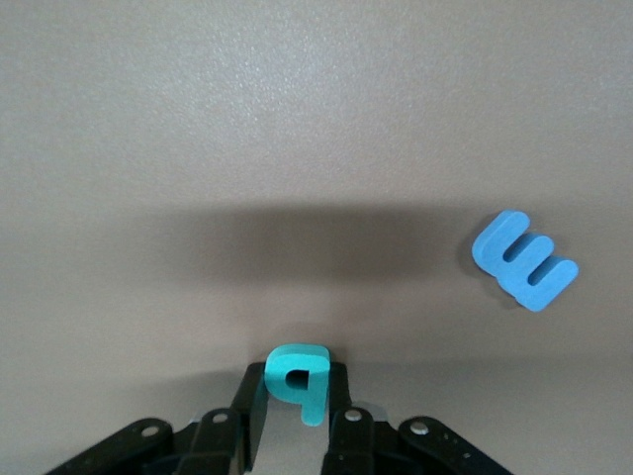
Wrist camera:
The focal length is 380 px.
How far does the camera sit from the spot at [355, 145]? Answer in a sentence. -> Along the camera's viewing axis, the spot at [355, 145] is 13.7 centimeters out.
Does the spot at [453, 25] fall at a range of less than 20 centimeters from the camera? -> Yep
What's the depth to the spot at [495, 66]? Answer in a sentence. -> The spot at [495, 66] appears at a camera distance of 13.3 centimeters.
